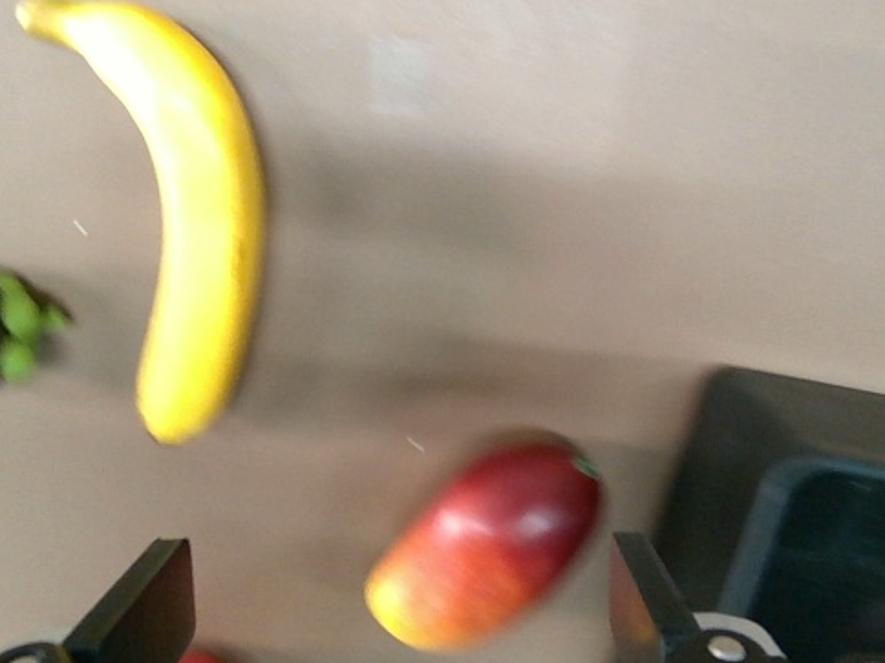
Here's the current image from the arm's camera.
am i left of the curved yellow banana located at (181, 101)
Nope.
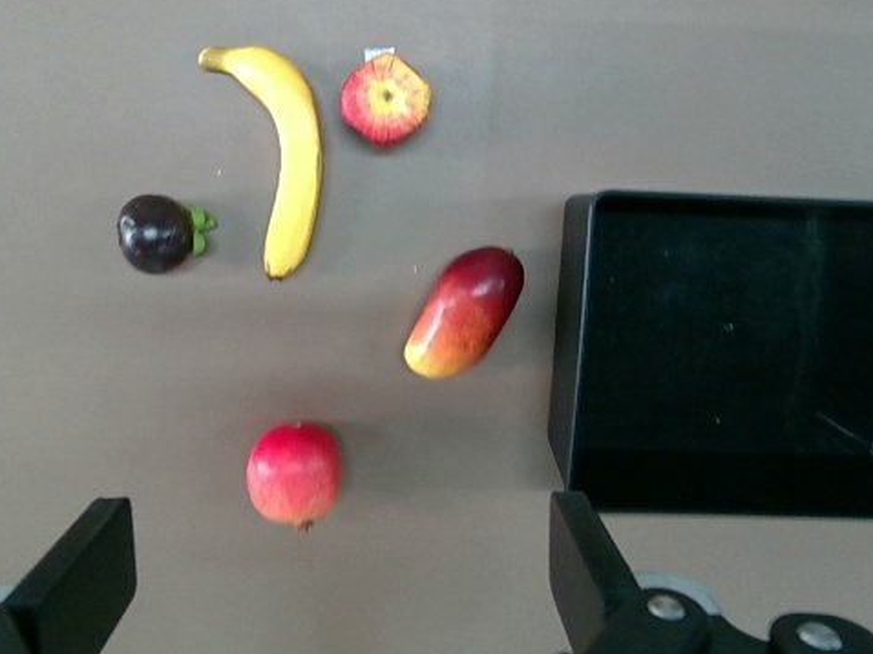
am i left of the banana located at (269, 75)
Nope.
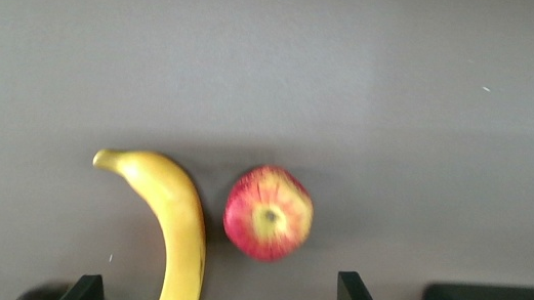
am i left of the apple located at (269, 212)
Yep.
